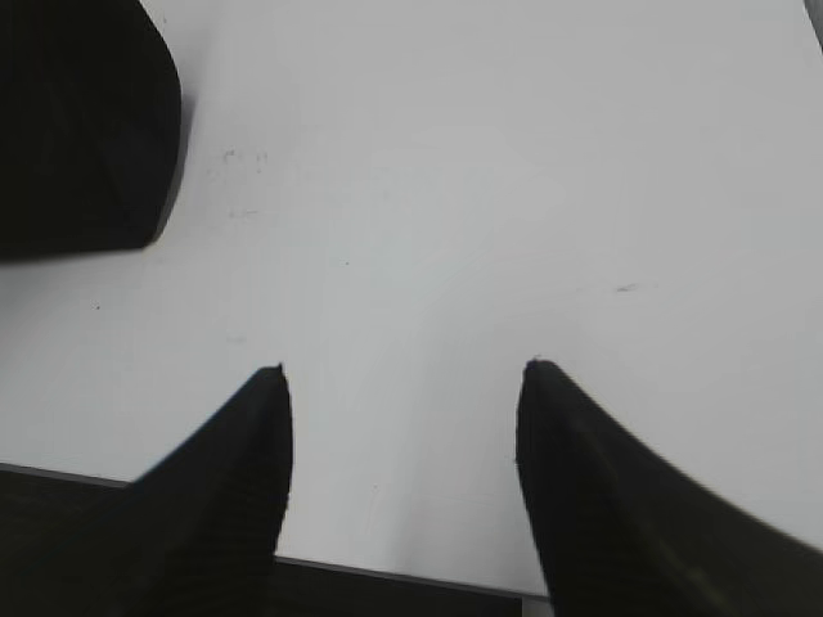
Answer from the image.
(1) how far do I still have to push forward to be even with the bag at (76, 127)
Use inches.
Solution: 10.1 in.
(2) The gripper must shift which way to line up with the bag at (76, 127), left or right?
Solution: Left.
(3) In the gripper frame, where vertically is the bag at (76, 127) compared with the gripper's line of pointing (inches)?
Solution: Up 0.3 in.
